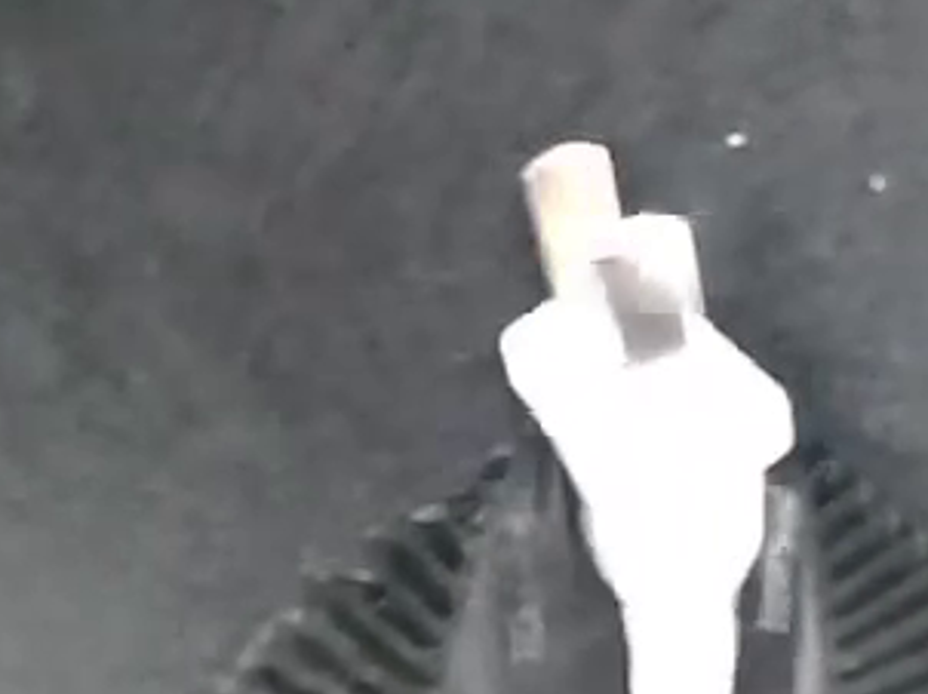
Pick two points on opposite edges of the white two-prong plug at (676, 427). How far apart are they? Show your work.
Actual size: about 1.8 cm
Opposite edges: (565, 470), (780, 388)
Size in the image = sqrt((780 - 565)^2 + (470 - 388)^2) = 230 px
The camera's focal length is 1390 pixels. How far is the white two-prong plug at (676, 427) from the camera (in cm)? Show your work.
Distance from the camera = focal length * actual size / size in the image = 1390 * 1.8 / 230 = 10.9 cm
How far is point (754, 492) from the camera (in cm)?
11.2
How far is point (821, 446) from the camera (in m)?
0.116
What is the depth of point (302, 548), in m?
0.123
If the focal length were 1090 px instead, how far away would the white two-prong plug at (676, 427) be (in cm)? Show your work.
Distance from the camera = focal length * actual size / size in the image = 1090 * 1.8 / 230 = 8.5 cm
